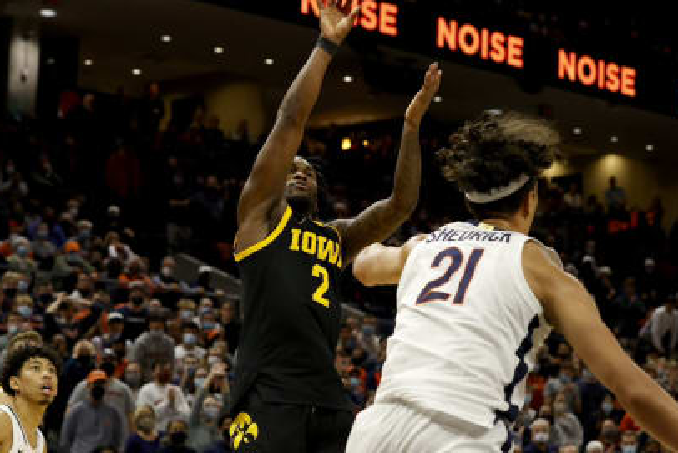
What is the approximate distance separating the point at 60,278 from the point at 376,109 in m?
15.7

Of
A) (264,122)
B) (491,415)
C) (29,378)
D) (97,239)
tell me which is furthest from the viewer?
(264,122)

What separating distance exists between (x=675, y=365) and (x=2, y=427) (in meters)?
18.2

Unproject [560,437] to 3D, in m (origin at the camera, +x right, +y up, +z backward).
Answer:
(2.64, -2.51, -16.89)

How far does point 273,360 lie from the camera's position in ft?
18.1

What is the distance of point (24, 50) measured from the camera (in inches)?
1002

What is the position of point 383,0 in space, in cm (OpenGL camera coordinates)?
(76, 388, -2440)

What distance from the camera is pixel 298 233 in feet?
18.5

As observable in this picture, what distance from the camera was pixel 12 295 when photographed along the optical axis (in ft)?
51.3

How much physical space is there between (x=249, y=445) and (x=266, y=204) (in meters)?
0.95

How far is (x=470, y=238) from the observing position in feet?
13.2

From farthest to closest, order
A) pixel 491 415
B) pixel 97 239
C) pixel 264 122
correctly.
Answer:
pixel 264 122 → pixel 97 239 → pixel 491 415

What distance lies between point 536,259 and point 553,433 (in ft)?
44.2

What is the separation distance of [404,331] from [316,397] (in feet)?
5.11

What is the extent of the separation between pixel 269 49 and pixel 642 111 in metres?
8.77

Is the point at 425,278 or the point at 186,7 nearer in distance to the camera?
the point at 425,278

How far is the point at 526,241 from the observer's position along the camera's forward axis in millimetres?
3947

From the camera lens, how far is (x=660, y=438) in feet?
11.5

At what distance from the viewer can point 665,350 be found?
25.1 meters

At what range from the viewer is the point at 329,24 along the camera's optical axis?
5350mm

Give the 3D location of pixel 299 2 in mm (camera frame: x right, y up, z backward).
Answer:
(-680, 3859, -24346)

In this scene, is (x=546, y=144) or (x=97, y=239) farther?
(x=97, y=239)

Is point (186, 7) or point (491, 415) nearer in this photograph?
point (491, 415)
